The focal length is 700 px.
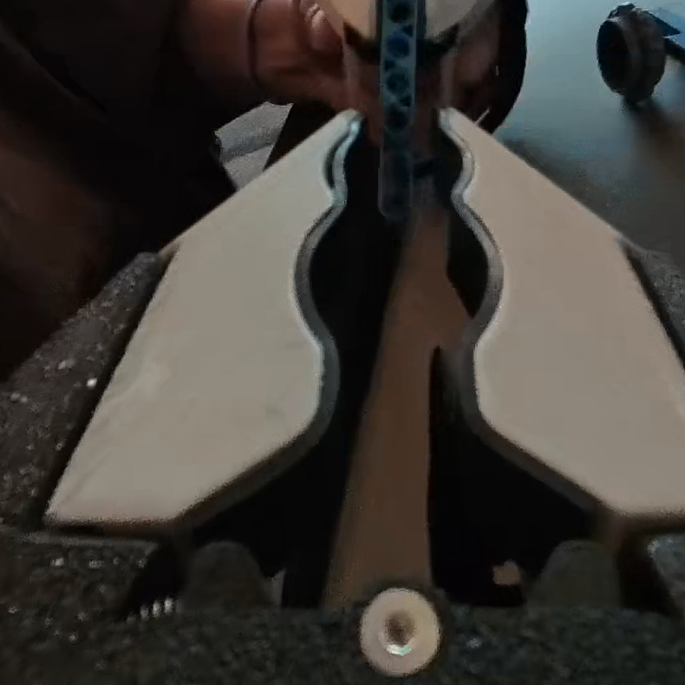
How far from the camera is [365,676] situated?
57 millimetres

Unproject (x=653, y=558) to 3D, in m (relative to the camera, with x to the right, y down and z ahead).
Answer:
(0.027, 0.017, 0.063)

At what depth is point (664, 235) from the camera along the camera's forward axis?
230 mm

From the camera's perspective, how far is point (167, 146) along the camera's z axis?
1.575 feet

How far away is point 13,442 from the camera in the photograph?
0.08 metres

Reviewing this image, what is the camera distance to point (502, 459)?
7.2 cm

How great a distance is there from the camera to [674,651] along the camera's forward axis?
5.5 cm

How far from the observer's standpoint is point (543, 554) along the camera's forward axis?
7.7 centimetres

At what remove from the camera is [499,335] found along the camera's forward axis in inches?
3.24

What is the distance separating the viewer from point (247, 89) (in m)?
0.44
